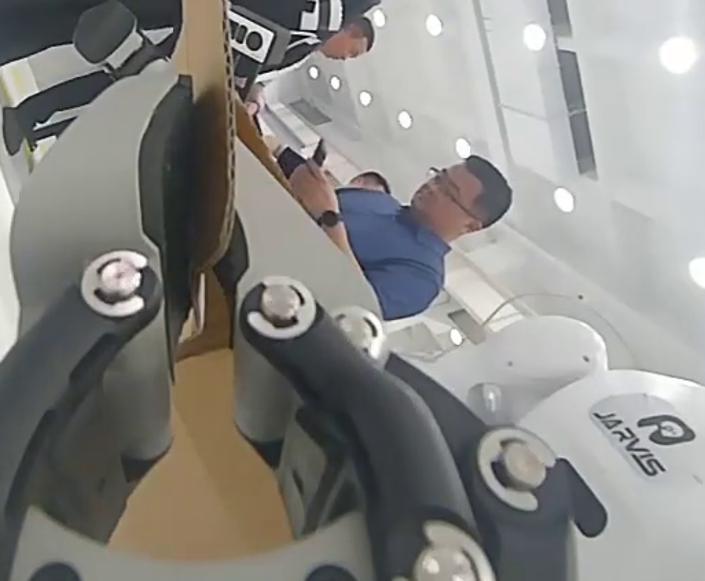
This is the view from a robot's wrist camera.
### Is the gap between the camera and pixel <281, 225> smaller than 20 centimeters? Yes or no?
Yes.

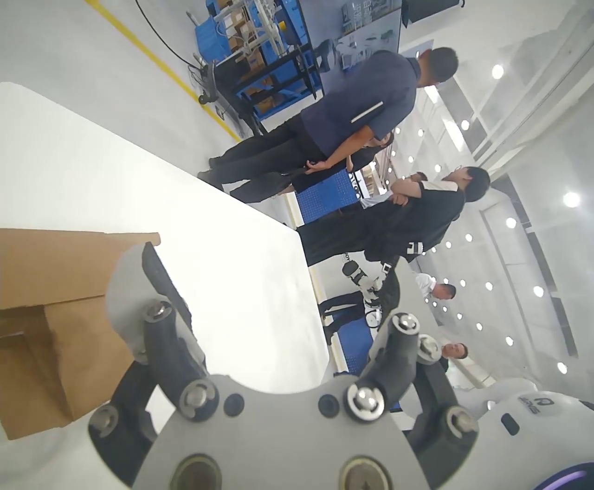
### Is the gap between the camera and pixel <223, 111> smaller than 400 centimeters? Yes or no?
Yes.

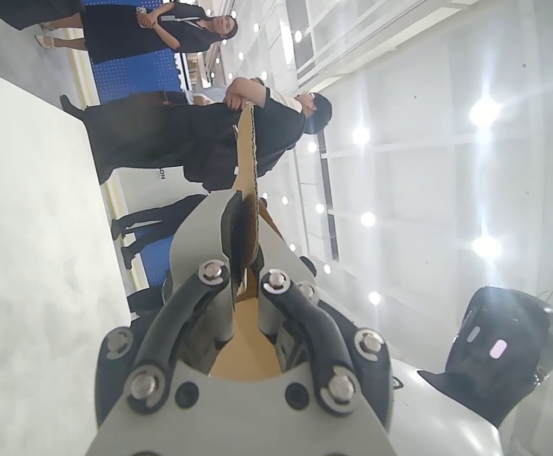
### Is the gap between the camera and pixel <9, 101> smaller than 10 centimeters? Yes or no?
No.

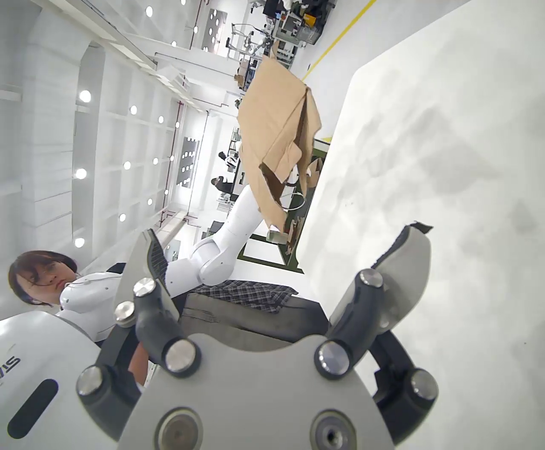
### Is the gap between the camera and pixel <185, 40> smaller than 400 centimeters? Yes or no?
No.

